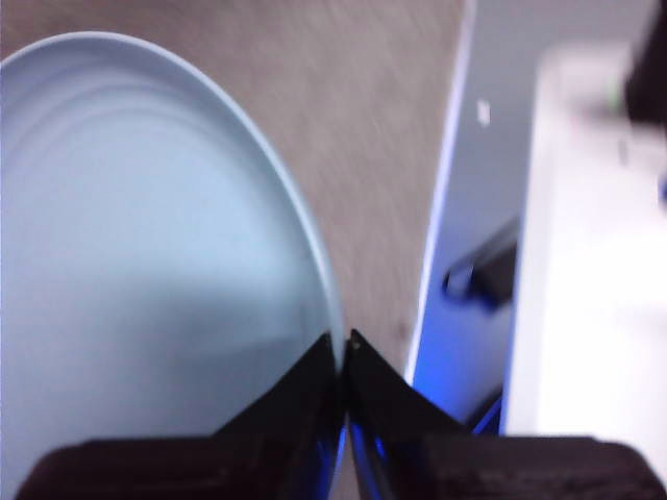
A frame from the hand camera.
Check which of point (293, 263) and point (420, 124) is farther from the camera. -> point (420, 124)
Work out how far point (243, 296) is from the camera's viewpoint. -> 0.156m
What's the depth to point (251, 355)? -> 0.157m
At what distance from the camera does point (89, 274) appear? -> 0.178m
